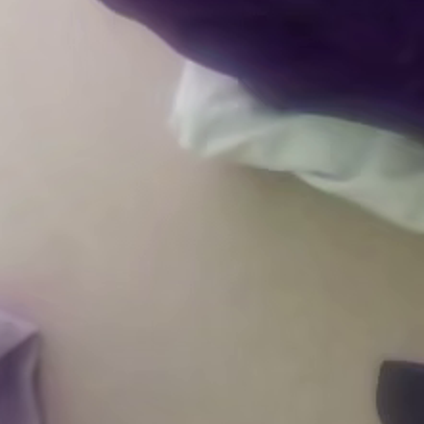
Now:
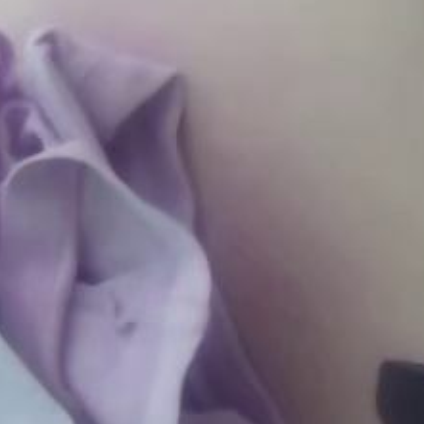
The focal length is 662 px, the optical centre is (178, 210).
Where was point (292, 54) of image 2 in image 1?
[125, 330]
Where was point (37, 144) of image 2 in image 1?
out of view
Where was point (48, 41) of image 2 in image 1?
out of view
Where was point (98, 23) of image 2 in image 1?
out of view
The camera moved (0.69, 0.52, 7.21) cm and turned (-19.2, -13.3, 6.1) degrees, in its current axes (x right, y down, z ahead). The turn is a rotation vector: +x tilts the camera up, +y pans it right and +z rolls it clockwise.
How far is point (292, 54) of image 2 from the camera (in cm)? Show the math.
Match in image 1: (125, 330)
Lens distortion: too large to triangulate
Estimated depth ≈ 20.0 cm
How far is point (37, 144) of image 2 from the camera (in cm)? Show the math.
Match in image 1: out of view, so can't triangulate
Estimated depth ≈ 19.8 cm
